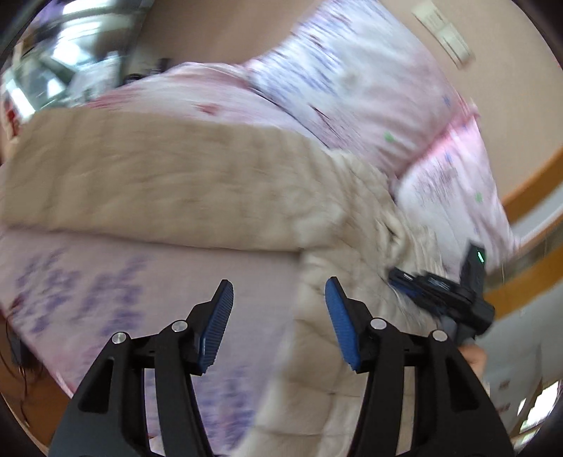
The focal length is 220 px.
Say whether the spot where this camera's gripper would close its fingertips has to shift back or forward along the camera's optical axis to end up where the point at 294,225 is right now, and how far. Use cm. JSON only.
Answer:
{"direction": "forward", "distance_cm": 4.2}

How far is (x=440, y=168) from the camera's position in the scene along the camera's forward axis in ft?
1.338

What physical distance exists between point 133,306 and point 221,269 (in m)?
0.063

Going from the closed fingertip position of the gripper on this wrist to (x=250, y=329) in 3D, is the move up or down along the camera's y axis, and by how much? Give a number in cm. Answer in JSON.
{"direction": "down", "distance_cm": 2.8}

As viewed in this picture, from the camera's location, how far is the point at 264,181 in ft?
0.576

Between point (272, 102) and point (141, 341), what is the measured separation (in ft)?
1.418

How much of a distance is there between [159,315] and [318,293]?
0.374 ft

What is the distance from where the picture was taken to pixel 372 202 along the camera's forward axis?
338mm

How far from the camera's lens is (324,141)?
404mm

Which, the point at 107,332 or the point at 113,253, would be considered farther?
the point at 113,253

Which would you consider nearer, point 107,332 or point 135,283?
point 107,332

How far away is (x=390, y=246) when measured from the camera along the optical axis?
300 millimetres

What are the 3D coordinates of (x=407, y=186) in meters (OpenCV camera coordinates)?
(0.312, -0.102, 0.461)

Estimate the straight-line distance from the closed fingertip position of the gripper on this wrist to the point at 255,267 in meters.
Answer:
0.027

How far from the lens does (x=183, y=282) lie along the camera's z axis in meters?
0.120

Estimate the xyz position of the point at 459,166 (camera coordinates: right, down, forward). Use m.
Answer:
(0.429, -0.150, 0.375)

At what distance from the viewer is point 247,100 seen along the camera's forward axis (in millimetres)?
302

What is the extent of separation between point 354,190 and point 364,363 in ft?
0.898

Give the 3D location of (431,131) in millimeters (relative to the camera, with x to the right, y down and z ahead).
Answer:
(348, -224, 376)

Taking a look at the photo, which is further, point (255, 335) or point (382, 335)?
point (255, 335)

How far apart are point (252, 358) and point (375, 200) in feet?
1.089

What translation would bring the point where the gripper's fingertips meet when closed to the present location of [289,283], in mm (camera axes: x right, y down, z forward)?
(7, 6, 29)

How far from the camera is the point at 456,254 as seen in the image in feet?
1.566

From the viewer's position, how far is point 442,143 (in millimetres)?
398

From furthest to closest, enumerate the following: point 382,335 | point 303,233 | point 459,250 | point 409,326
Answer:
1. point 459,250
2. point 409,326
3. point 303,233
4. point 382,335

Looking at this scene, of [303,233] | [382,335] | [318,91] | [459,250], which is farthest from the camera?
[459,250]

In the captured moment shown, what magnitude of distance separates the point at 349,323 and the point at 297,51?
446 mm
